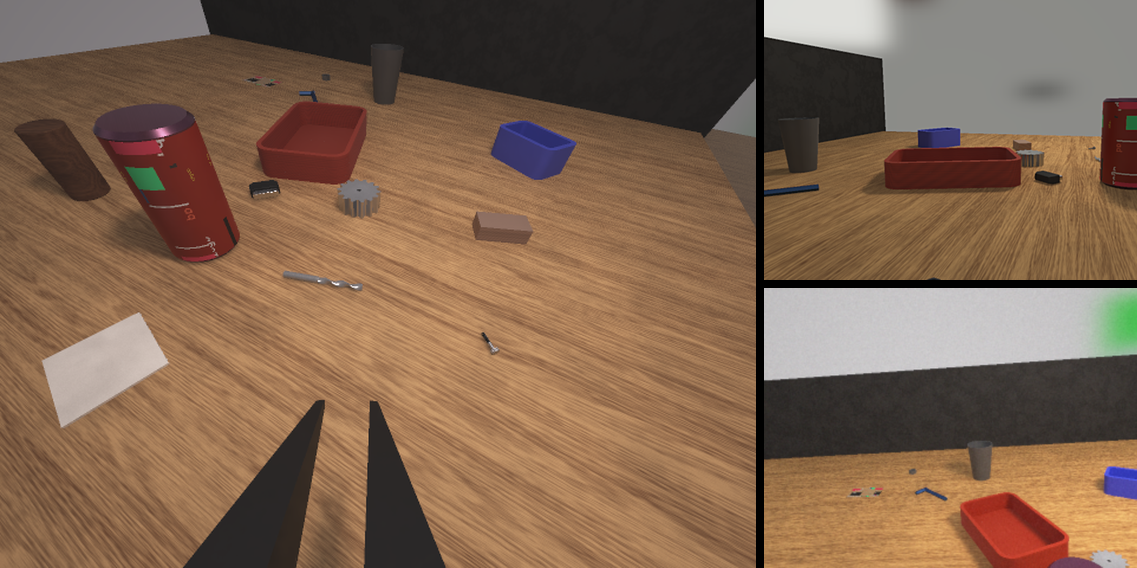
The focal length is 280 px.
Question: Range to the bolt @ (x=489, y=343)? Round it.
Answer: 23 centimeters.

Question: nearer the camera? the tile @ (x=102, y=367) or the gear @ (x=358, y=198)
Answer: The tile.

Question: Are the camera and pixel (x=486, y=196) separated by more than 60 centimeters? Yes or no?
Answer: No.

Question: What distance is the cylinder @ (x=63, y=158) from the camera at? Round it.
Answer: 31 centimeters.

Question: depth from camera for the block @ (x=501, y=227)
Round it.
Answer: 32 centimeters.

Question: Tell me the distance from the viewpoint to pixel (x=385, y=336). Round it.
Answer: 24 centimeters.

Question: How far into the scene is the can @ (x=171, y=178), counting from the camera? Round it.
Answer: 22 centimeters.

